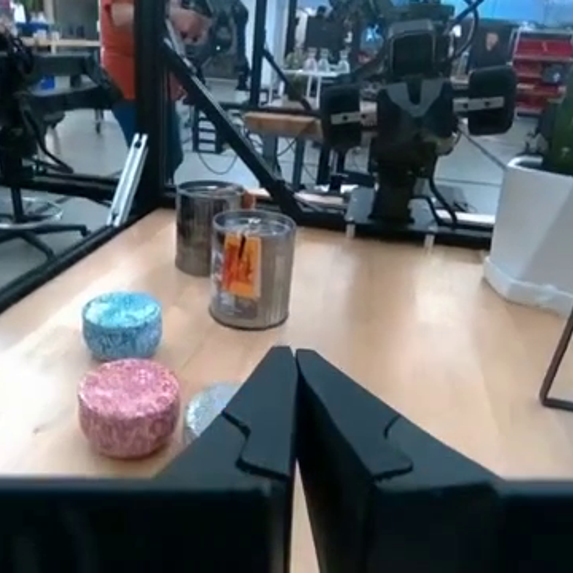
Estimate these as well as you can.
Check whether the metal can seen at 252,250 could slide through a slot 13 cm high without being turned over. Yep.
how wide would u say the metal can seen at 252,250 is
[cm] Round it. I'd put it at 7 cm.
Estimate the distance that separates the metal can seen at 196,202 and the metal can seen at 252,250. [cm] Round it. ~14 cm
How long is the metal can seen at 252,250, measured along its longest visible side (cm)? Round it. close to 11 cm
